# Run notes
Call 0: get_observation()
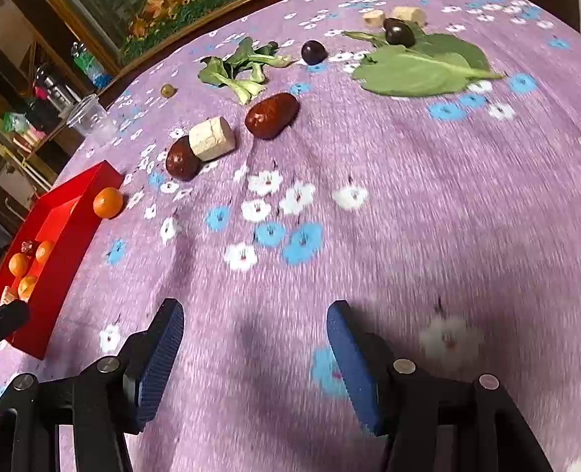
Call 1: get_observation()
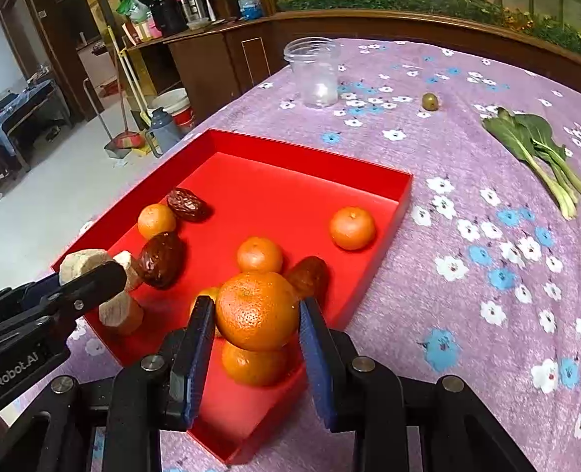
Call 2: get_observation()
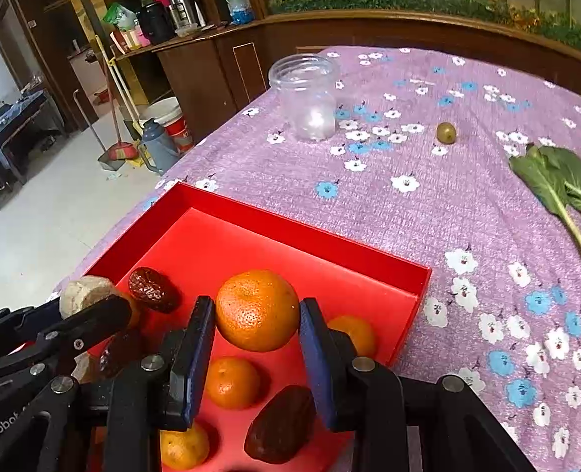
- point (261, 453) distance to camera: 12 cm
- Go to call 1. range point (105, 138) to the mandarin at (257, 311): 288 cm
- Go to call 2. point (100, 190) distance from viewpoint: 179 cm
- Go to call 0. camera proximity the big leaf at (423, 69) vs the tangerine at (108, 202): The big leaf
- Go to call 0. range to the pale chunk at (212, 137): 23 cm
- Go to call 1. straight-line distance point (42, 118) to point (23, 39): 143 cm
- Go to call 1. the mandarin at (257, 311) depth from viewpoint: 11 cm
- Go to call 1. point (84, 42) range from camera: 309 cm
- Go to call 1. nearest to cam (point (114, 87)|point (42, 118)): Point (42, 118)
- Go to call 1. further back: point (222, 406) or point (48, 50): Point (48, 50)
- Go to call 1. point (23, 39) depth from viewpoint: 230 cm
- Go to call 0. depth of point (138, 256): 22 cm
